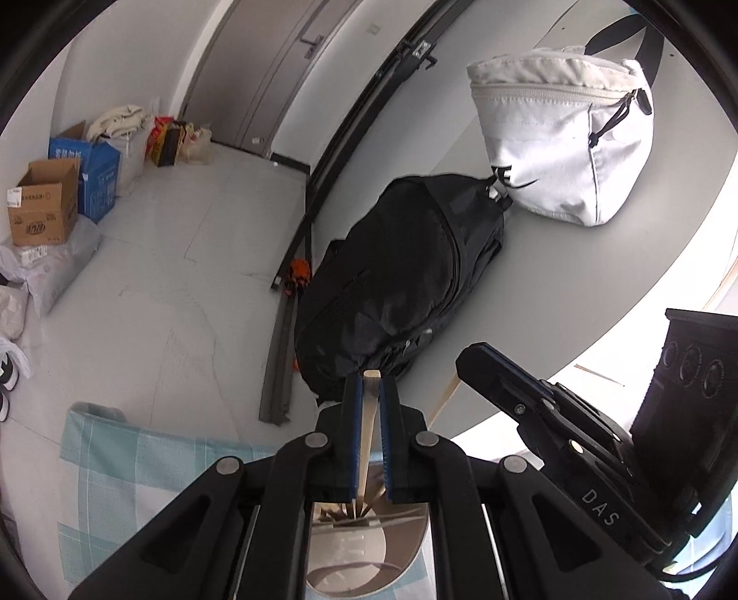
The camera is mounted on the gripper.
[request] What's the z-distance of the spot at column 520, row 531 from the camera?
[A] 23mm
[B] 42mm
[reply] B
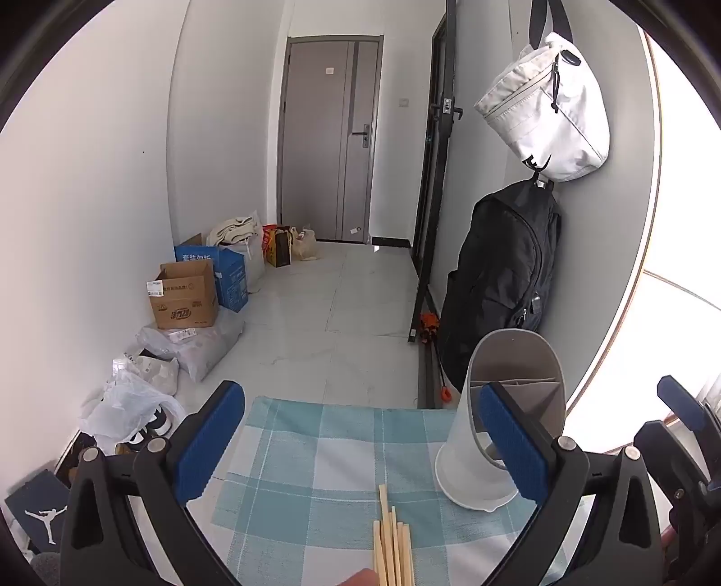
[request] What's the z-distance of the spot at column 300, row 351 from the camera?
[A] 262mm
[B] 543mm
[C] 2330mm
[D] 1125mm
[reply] D
